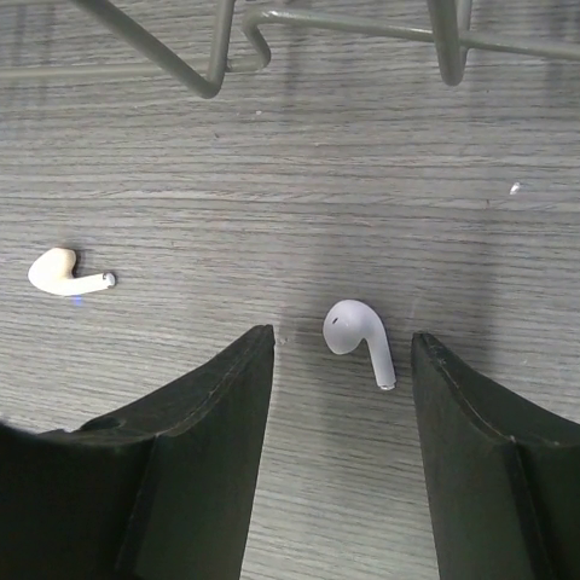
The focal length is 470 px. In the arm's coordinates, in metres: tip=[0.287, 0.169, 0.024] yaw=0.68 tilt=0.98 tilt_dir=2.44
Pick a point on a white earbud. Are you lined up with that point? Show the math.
White earbud: pixel (351, 323)
Going straight down, the gripper lands at: (346, 345)
Error right in the picture ≈ 0.002 m
Error up in the picture ≈ 0.007 m
Picture right, in the arm's axes = (cos(yaw), sin(yaw)) = (cos(0.68), sin(0.68)) = (0.778, 0.629)
Picture up, in the arm's axes = (-sin(yaw), cos(yaw)) = (-0.629, 0.778)
Move = error right × picture right + error up × picture up = 0.002 × (0.778, 0.629) + 0.007 × (-0.629, 0.778) = (-0.003, 0.007) m
Goal = tip + move = (0.287, 0.169) + (-0.003, 0.007) = (0.284, 0.176) m
Distance to move = √((-0.003)² + 0.007²) = 0.008 m
Lined up (within 0.02 m)? 0.008 < 0.02, so yes
